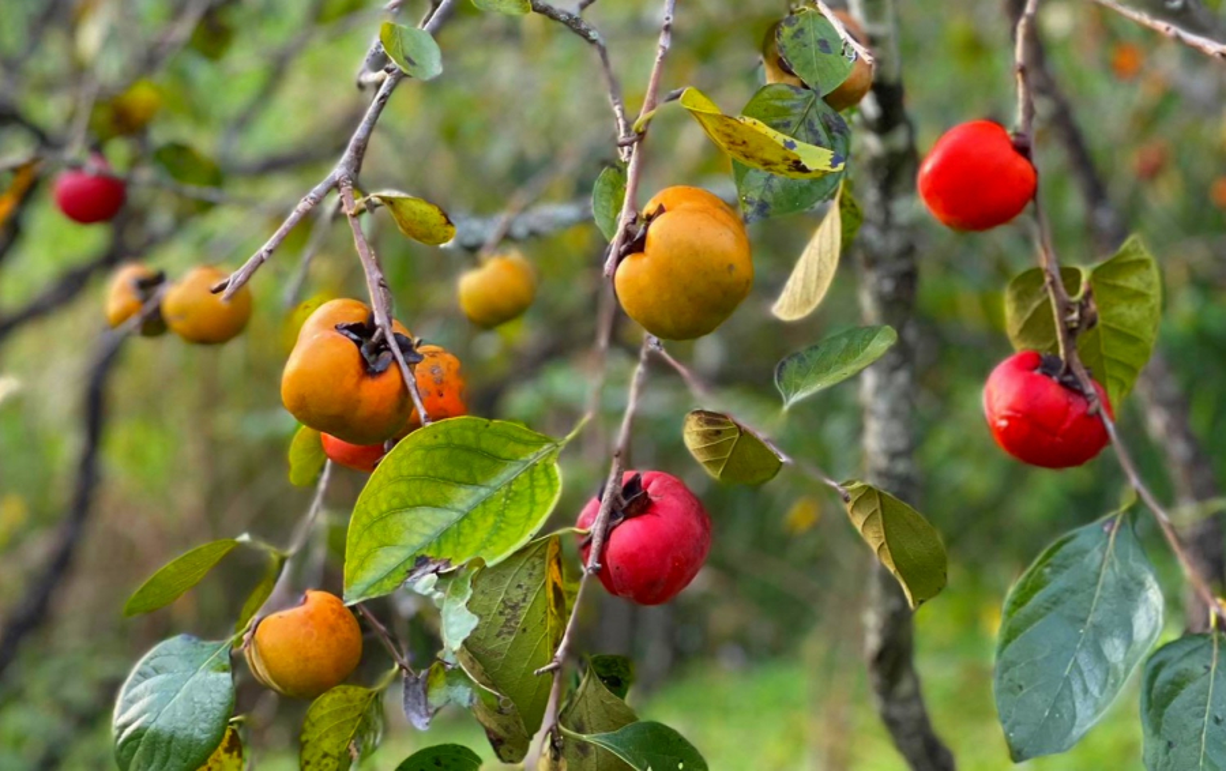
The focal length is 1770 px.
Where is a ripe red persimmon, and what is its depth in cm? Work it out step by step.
Position in the image: (651, 538)
Opposite edges: (632, 601), (672, 476)
Span in pixels = √((672 - 632)² + (601 - 476)²) = 131 px
True span ≈ 5.0 cm
Distance from the camera = focal length × true span / span in pixels = 1770 × 5.0 / 131 = 67.6 cm
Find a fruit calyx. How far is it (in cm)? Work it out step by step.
Position in the image: (378, 345)
Opposite edges: (335, 327), (420, 361)
Span in pixels = √((420 - 335)² + (361 - 327)²) = 92 px
True span ≈ 3.3 cm
Distance from the camera = focal length × true span / span in pixels = 1770 × 3.3 / 92 = 63.5 cm
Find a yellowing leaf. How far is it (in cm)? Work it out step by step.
Position in the image: (760, 142)
Opposite edges: (681, 105), (839, 170)
Span in pixels = √((839 - 681)² + (170 - 105)²) = 171 px
True span ≈ 6.1 cm
Distance from the camera = focal length × true span / span in pixels = 1770 × 6.1 / 171 = 63.1 cm
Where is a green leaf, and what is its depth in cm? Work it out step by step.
Position in the image: (1074, 636)
Opposite edges: (1016, 762), (1125, 519)
Span in pixels = √((1125 - 1016)² + (762 - 519)²) = 266 px
True span ≈ 10.6 cm
Distance from the camera = focal length × true span / span in pixels = 1770 × 10.6 / 266 = 70.5 cm
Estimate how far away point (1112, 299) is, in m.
0.79
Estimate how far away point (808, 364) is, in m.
0.71
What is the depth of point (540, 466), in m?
0.66
